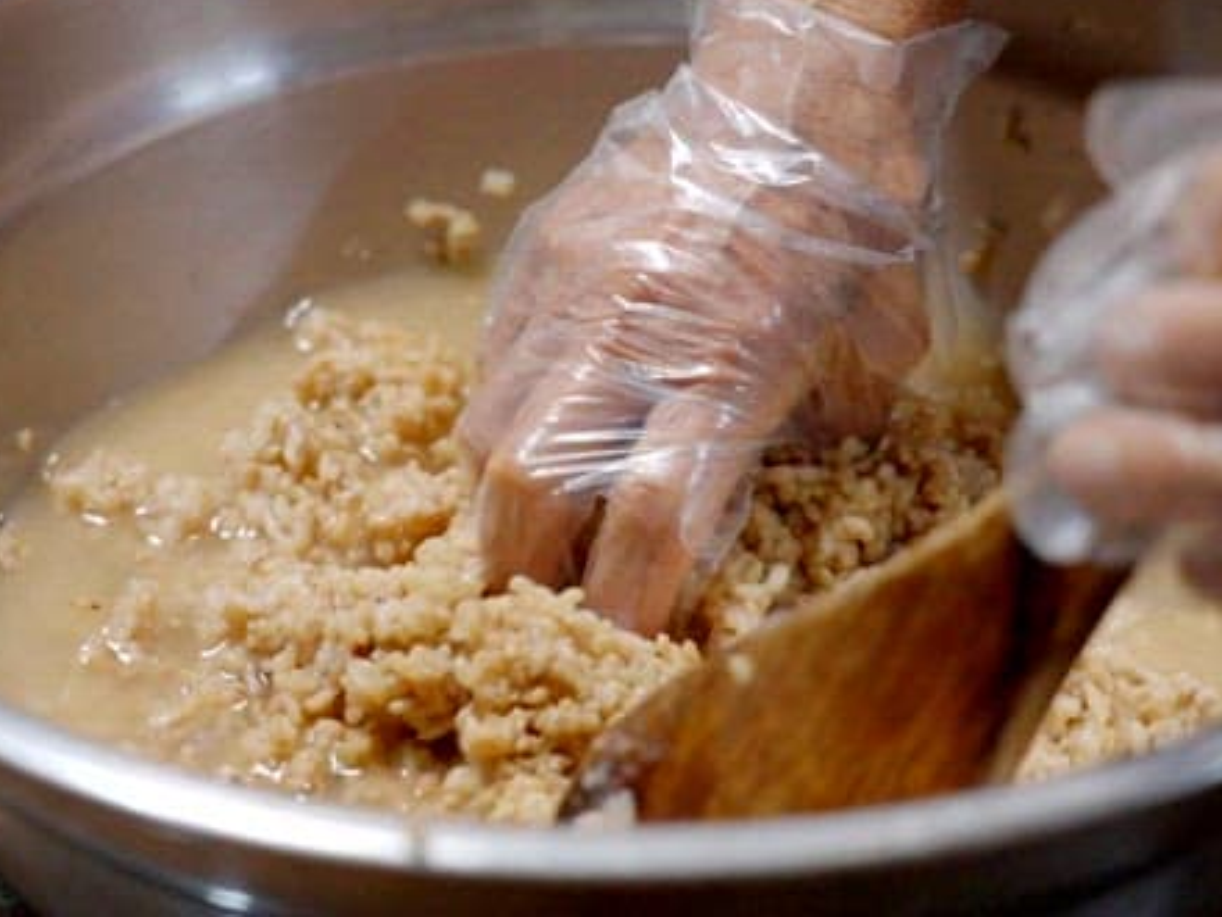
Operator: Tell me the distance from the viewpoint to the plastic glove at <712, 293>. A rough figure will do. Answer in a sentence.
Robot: The image puts the plastic glove at <712, 293> at a depth of 818 millimetres.
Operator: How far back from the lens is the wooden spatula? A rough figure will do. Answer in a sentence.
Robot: The wooden spatula has a depth from the camera of 706 millimetres.
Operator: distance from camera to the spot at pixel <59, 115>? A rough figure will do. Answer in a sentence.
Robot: From the viewpoint of this photo, the spot at pixel <59, 115> is 870 millimetres away.
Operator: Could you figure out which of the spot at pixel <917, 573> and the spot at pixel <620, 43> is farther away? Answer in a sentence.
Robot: Between the spot at pixel <917, 573> and the spot at pixel <620, 43>, the greater distance from the camera belongs to the spot at pixel <620, 43>.
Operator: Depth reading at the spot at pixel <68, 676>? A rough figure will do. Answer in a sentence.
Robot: The spot at pixel <68, 676> sits 813 millimetres from the camera.
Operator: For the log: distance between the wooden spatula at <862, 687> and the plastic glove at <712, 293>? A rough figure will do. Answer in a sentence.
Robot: In the real scene, the wooden spatula at <862, 687> and the plastic glove at <712, 293> are separated by 145 millimetres, point to point.
